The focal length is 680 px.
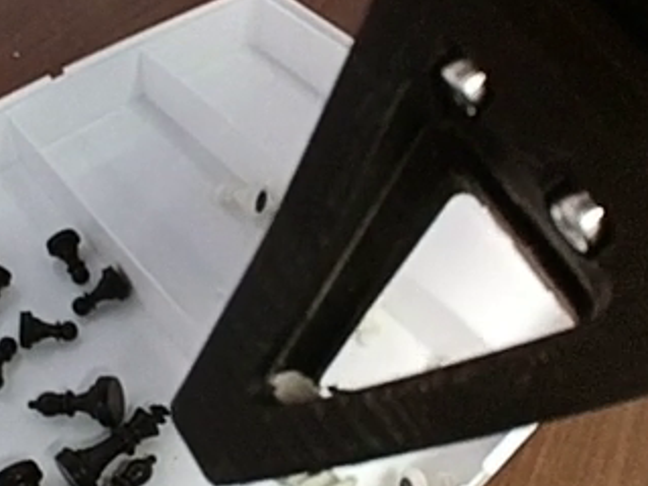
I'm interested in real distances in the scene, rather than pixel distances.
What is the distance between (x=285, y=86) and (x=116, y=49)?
0.10 meters

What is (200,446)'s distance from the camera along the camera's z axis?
9.7 centimetres

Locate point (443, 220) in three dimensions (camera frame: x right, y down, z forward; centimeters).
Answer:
(5.9, -1.1, 33.3)

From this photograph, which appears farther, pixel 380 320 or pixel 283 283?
pixel 380 320

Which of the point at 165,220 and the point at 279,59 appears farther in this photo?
the point at 279,59

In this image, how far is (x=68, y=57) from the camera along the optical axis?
15.26 inches

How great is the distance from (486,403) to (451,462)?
18.4 centimetres

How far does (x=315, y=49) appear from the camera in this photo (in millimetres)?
369

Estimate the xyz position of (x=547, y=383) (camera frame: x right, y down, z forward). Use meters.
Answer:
(0.027, 0.016, 0.077)

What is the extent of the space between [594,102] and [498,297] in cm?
24.4

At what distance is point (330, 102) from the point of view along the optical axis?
0.09 m

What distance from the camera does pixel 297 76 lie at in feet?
1.28

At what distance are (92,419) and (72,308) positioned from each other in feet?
0.17

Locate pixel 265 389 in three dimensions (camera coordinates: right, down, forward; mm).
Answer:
(-8, 21, 97)

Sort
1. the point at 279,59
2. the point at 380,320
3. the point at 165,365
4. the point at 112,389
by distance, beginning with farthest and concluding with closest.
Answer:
the point at 279,59 > the point at 380,320 > the point at 165,365 > the point at 112,389

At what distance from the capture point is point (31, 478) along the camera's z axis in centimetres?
21.8

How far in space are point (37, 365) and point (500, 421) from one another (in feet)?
0.74

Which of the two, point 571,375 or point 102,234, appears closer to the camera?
point 571,375

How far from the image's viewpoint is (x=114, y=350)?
268mm

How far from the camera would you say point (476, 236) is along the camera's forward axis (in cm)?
32.9

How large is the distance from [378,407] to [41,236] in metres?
0.25

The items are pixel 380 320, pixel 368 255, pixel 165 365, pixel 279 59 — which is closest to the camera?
pixel 368 255

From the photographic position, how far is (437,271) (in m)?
0.31
